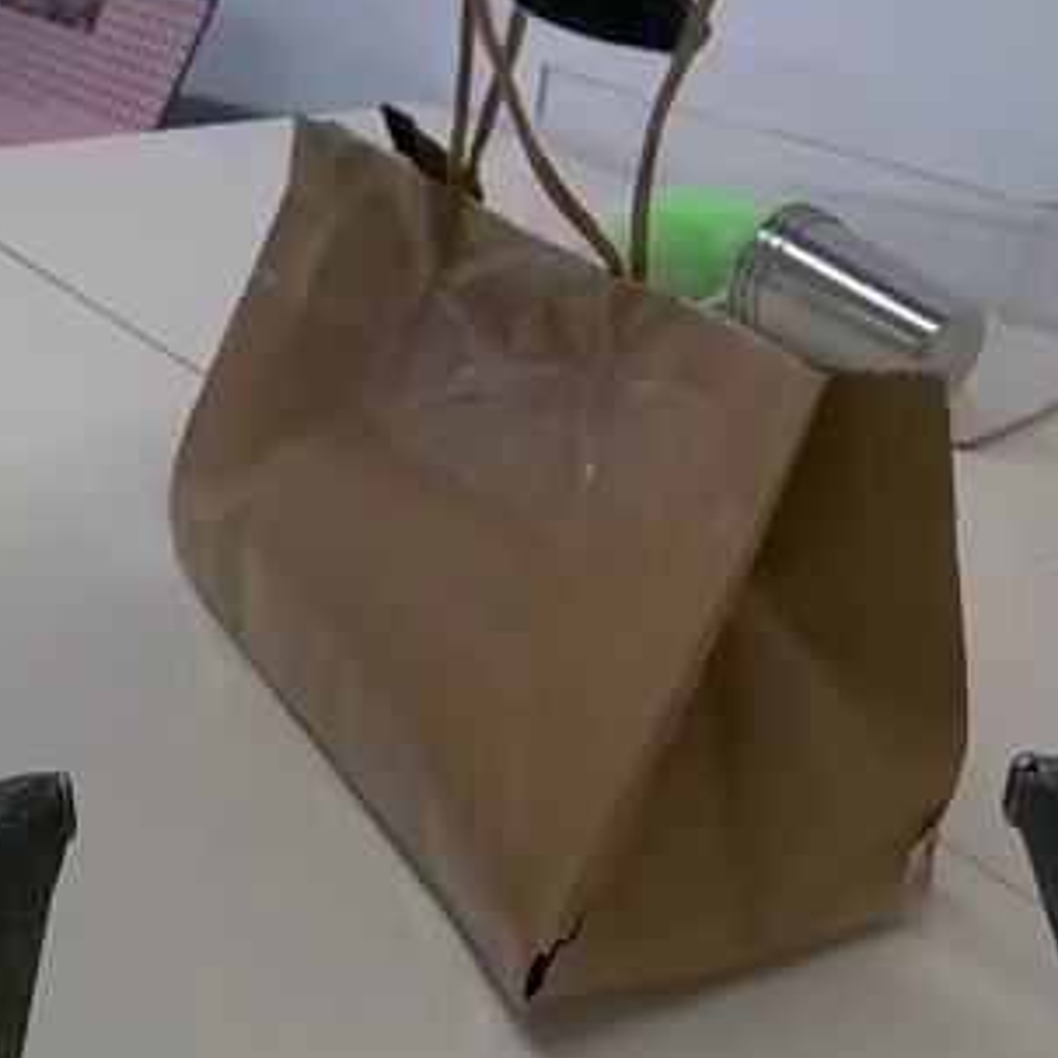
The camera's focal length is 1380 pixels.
[request] Give your best guess for how wide the bag near (x=595, y=574) is. Report lengths in centimeters.
[reply] Around 12.4 centimetres across.
[request] how far away is the bag near (x=595, y=574) from the camera in this shot
Report lengths in centimeters.
[reply] About 25.0 centimetres from the camera.
